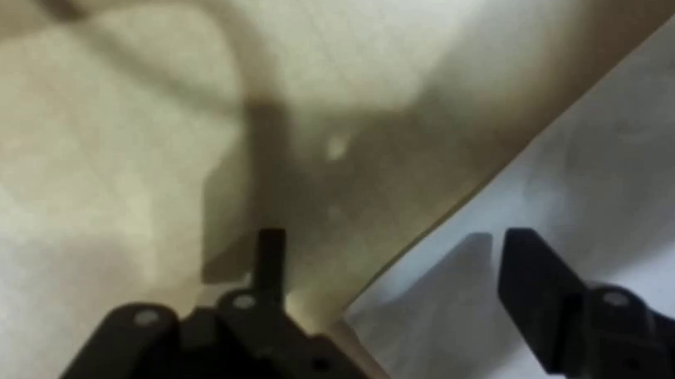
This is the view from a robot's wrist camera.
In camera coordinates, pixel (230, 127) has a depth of 16.0 cm.
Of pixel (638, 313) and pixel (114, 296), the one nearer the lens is pixel (638, 313).
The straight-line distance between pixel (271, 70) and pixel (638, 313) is 10.1 cm.
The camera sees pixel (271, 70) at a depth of 16.0 cm.
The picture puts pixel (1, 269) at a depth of 15.0 cm.
